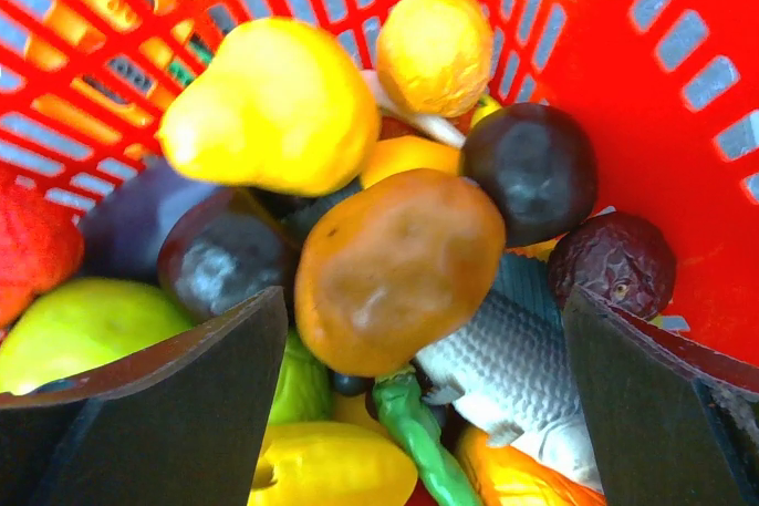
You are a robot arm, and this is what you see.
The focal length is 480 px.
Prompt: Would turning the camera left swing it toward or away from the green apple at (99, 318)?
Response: toward

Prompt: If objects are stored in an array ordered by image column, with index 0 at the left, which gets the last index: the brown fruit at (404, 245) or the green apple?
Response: the brown fruit

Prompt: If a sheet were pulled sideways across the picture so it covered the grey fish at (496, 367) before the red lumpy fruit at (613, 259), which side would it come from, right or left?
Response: left

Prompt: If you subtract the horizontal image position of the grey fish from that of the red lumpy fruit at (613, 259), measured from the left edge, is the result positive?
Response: yes

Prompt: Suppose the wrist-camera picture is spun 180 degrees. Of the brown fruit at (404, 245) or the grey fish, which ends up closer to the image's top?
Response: the grey fish

